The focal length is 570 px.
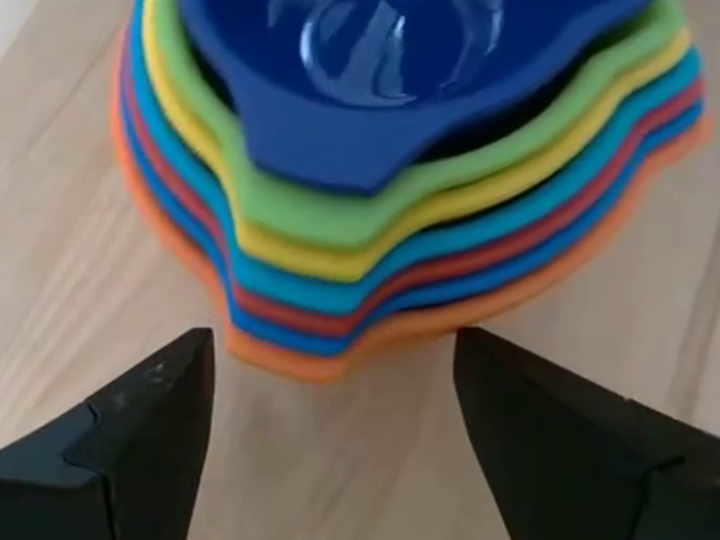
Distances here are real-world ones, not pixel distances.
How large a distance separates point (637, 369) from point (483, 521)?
0.150 feet

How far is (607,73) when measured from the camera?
0.249 ft

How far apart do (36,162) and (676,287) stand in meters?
0.156

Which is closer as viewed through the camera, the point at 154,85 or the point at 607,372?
the point at 154,85

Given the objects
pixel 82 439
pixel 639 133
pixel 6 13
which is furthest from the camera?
pixel 6 13

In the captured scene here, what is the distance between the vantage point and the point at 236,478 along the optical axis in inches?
4.72

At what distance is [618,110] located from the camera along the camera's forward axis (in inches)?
3.14

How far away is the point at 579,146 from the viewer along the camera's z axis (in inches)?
3.07

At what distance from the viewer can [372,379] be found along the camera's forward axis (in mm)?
127

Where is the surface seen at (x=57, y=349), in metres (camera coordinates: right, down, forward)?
(-0.071, 0.019, 0.126)

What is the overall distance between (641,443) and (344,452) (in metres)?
0.067

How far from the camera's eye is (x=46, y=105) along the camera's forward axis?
14.4 centimetres

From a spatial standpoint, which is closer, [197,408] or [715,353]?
[197,408]

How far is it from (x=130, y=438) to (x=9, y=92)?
12.7 centimetres

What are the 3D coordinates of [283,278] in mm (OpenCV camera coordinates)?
(-10, 1, 74)

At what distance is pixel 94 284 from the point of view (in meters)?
0.131

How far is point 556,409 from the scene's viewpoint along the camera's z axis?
78 millimetres

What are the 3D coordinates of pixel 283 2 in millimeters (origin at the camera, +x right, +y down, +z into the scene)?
(-11, -40, 83)

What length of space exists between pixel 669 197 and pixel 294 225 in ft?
0.348

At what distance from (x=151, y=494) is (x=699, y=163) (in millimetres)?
138

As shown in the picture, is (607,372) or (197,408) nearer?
(197,408)

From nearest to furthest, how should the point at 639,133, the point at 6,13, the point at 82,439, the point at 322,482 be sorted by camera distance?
1. the point at 82,439
2. the point at 639,133
3. the point at 322,482
4. the point at 6,13

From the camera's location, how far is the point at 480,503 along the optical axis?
0.396ft
